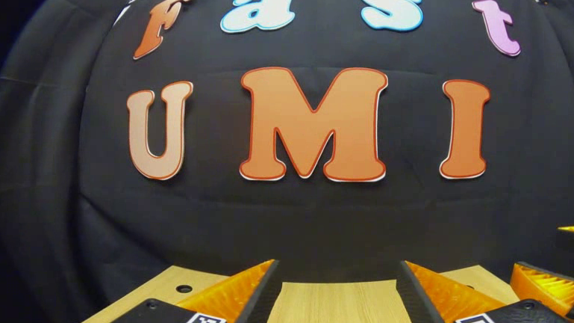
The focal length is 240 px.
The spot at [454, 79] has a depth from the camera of 53.4 cm.
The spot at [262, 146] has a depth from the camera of 60.8 cm.
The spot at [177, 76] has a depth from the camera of 63.9 cm.
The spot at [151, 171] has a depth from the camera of 68.2 cm.
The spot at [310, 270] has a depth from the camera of 66.1 cm.
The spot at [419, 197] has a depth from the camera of 59.3 cm.
